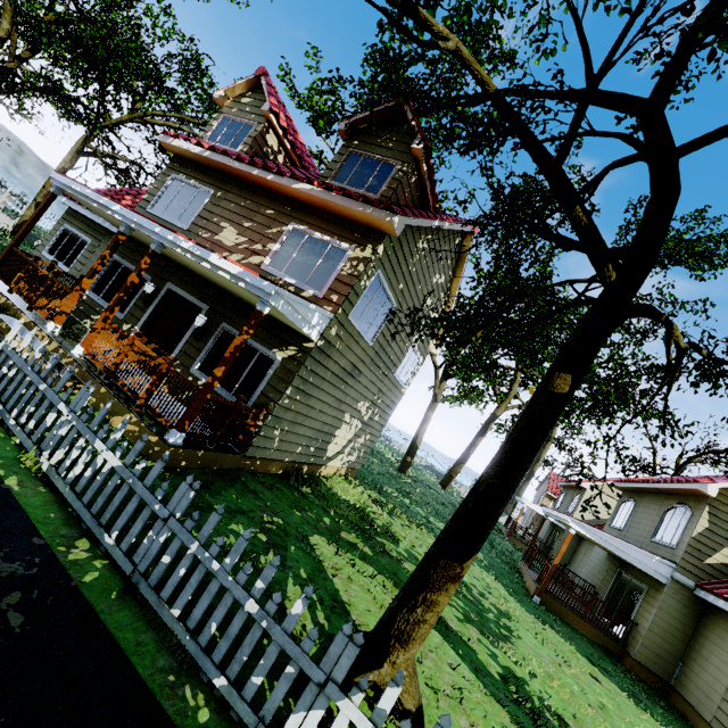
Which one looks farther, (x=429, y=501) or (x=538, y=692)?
(x=429, y=501)

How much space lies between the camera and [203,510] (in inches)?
211

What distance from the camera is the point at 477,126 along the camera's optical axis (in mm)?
6207

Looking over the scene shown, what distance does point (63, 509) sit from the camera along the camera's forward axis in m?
3.87

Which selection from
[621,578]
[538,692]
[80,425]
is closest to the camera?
[80,425]

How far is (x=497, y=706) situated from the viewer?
479cm

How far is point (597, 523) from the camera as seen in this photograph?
82.2 feet

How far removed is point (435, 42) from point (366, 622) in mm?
8003

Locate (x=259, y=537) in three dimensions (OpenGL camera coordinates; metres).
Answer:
(-1.59, -2.65, -5.55)

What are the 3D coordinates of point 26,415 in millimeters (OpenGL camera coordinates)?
(-4198, -644, -4531)

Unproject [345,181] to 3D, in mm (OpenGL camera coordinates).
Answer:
(-466, 4530, -9031)

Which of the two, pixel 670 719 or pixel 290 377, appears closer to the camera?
pixel 290 377

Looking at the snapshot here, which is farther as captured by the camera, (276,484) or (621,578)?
(621,578)

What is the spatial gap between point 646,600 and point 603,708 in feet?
23.8

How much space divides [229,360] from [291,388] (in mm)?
1978

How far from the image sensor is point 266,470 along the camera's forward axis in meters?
8.66

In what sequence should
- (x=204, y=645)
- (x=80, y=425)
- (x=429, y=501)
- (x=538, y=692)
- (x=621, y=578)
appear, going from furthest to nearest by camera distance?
(x=429, y=501), (x=621, y=578), (x=538, y=692), (x=80, y=425), (x=204, y=645)

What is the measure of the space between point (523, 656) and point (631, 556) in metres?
7.87

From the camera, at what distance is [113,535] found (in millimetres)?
3654

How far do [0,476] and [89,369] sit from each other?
3583 mm

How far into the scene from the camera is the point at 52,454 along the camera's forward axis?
461 cm

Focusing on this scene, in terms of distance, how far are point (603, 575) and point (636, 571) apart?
2.91m

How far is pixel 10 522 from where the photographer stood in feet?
11.0
